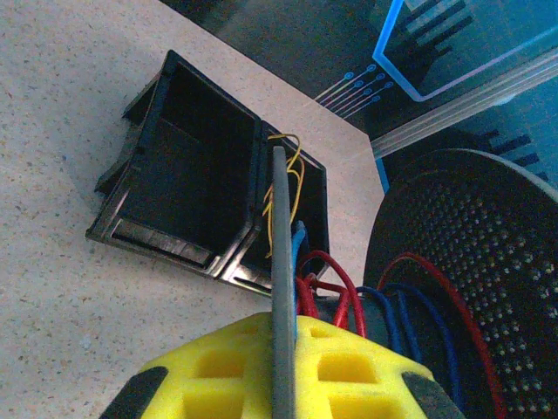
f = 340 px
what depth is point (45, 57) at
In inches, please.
Around 12.0 inches.
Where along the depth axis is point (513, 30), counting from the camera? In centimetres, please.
59.8 centimetres, roughly.
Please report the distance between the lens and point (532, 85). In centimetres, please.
That's 68.7 centimetres.
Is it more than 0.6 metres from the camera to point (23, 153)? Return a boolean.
false
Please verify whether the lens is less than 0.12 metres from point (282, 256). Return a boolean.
true
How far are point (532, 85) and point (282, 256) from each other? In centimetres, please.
About 85.0 centimetres.
